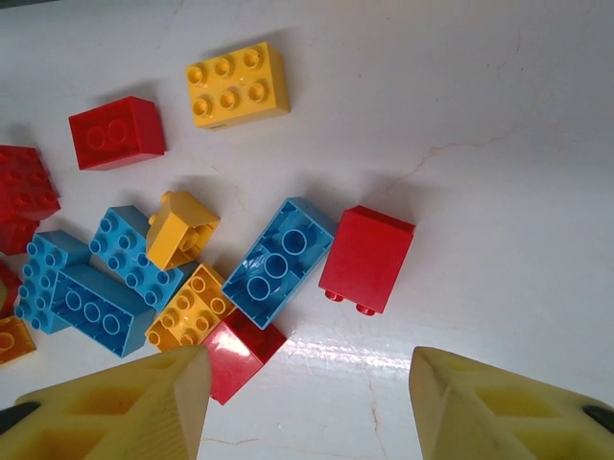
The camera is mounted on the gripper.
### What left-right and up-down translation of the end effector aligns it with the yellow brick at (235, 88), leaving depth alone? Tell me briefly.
Jog 3.7 centimeters to the left and 5.1 centimeters up.

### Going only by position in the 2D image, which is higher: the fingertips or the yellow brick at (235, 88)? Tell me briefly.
In the 2D image, the yellow brick at (235, 88) appears higher than the fingertips.

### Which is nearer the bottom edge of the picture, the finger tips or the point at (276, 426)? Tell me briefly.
The point at (276, 426) is closer to the bottom edge than the finger tips.

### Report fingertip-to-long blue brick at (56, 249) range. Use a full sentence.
The fingertips are 22.0 centimeters from the long blue brick at (56, 249).

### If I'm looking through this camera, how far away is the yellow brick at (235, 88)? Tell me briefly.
Depth: 18.8 centimeters.

